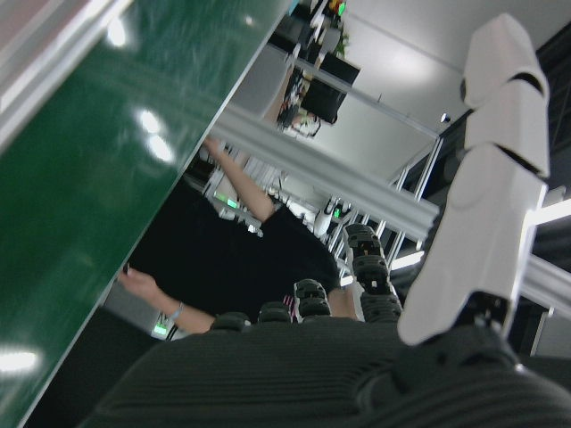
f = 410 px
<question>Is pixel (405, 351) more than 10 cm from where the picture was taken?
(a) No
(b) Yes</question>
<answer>a</answer>
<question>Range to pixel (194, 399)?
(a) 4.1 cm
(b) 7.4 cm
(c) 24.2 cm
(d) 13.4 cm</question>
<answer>b</answer>
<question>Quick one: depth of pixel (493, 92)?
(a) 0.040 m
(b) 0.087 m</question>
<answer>b</answer>
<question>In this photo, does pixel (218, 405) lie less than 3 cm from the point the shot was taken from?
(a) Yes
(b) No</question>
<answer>b</answer>
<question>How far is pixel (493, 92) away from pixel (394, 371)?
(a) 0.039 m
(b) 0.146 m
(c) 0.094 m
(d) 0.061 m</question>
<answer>d</answer>
